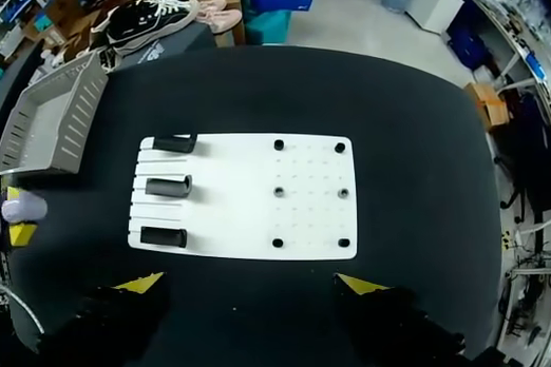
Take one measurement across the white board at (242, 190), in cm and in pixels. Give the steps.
Actual size: about 15.7 cm
Edge pixels: (242, 134), (242, 257)
Size in the image = 257 - 134 = 123 px
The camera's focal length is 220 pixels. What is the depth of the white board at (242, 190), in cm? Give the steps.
Distance from the camera = focal length * actual size / size in the image = 220 * 15.7 / 123 = 28.1 cm
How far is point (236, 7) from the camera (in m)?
0.734
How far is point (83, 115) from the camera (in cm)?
30.2
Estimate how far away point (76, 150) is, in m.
0.297
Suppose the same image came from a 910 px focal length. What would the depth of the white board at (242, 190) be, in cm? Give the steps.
Distance from the camera = focal length * actual size / size in the image = 910 * 15.7 / 123 = 116.2 cm
